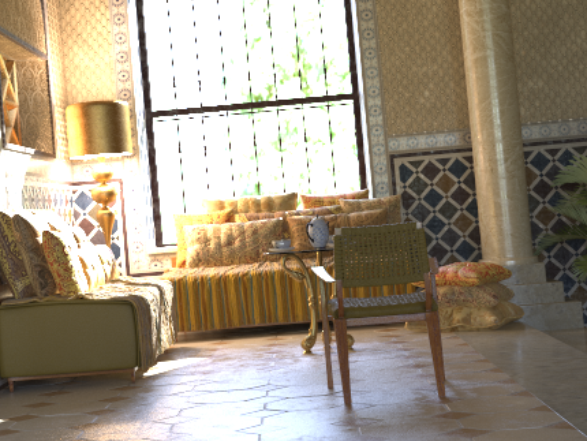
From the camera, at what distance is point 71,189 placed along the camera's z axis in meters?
14.7

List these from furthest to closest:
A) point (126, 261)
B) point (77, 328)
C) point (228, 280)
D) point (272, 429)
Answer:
point (126, 261) → point (228, 280) → point (77, 328) → point (272, 429)

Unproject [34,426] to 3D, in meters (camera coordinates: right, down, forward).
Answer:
(-1.81, 1.44, 8.42)

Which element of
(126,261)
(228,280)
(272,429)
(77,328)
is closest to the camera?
(272,429)

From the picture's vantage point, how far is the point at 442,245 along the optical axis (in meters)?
14.8

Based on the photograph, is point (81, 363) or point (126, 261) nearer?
point (81, 363)

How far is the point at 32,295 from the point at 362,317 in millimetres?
3542

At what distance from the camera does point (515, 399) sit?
318 inches

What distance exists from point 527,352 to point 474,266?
2322 mm

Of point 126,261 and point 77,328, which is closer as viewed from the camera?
point 77,328

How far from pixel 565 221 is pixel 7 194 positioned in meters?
6.93

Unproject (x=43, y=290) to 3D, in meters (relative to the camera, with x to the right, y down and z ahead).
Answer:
(-2.17, 0.60, 10.41)

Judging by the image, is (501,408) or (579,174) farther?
(579,174)

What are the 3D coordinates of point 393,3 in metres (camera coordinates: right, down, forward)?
(1.23, -2.66, 14.83)

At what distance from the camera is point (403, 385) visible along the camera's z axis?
9.05 metres

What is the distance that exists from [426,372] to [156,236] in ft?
22.4

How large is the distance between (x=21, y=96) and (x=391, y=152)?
4.53 m

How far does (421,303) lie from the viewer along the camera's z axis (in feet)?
28.2

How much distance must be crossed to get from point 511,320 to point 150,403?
16.4 feet

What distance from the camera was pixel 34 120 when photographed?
1348 cm

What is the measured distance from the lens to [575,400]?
25.8 feet

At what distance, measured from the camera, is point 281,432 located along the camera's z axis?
7501mm

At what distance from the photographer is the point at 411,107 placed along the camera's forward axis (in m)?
14.8
